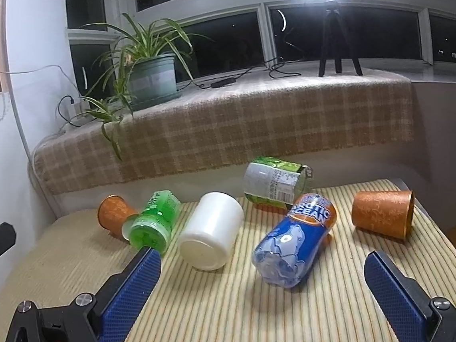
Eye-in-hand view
1. Someone named the side of the white cup @ column 206, row 240 that the orange paper cup @ column 386, row 213 is on and got it right. Which side did they name, right or left?
right
2. Suppose a fan blew on the orange paper cup @ column 386, row 213 from the side that faces away from the centre of the picture. Which way would it get pushed, right or left?
left
3. Would shoving the green bottle @ column 153, row 226 leftward bring it closer to the middle of the picture?
no
